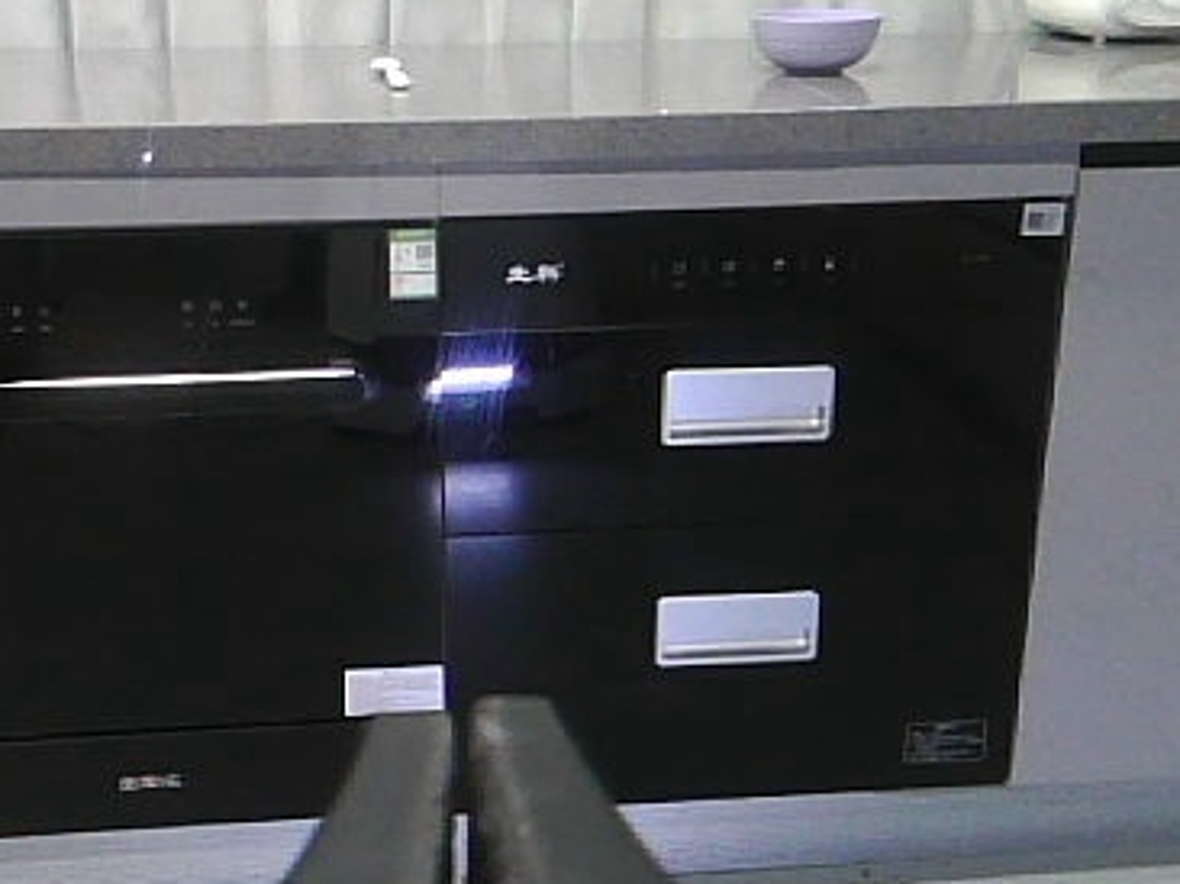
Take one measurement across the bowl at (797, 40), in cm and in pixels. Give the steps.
Actual size ~ 11.4 cm
Edges: (756, 40), (872, 40)
Apparent size = 872 - 756 = 116 px
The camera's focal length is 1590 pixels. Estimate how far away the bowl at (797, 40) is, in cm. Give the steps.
Distance from the camera = focal length * actual size / apparent size = 1590 * 11.4 / 116 = 156.3 cm
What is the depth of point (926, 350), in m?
1.507
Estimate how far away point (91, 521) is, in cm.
148.7
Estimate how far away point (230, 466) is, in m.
1.482
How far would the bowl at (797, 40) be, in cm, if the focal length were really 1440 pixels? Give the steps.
Distance from the camera = focal length * actual size / apparent size = 1440 * 11.4 / 116 = 141.5 cm
